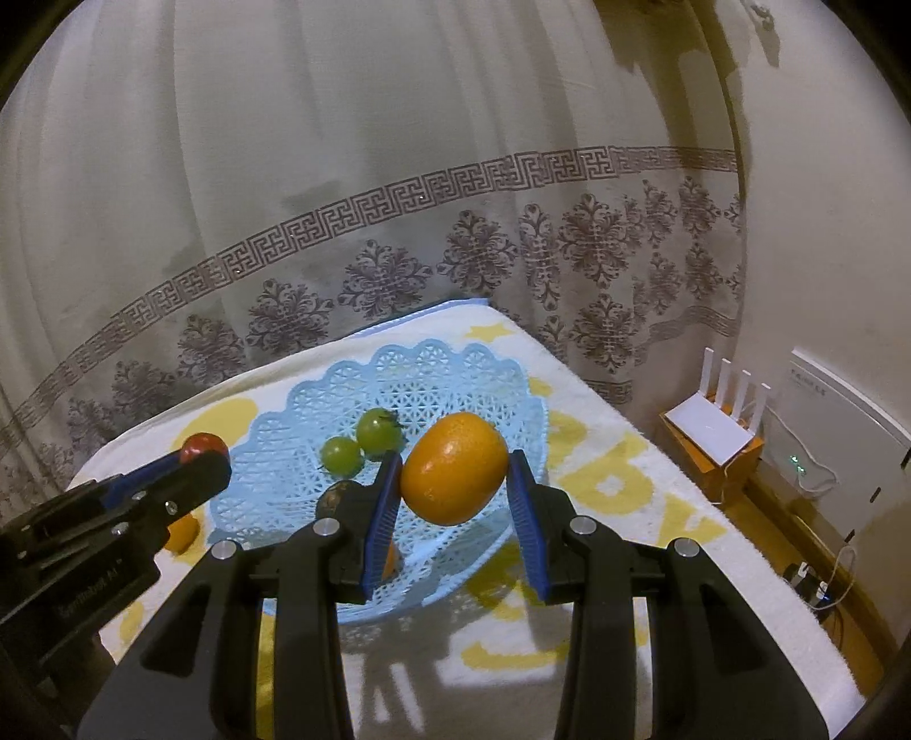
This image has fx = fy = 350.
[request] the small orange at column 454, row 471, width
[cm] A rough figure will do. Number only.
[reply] 3
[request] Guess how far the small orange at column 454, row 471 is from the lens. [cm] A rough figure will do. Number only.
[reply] 11
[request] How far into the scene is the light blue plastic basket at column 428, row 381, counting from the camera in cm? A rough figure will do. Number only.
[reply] 27
